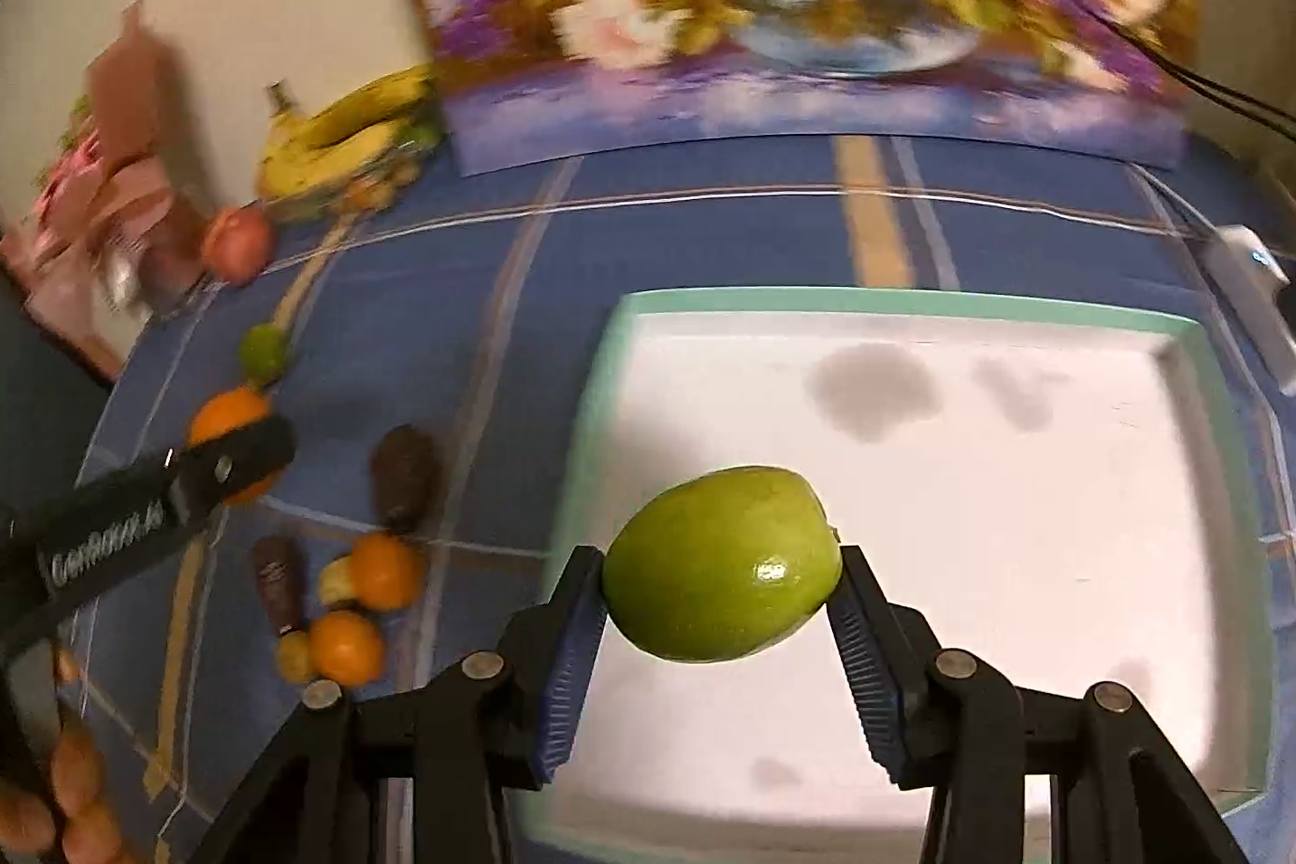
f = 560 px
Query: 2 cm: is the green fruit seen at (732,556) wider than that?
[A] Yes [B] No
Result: [A] Yes
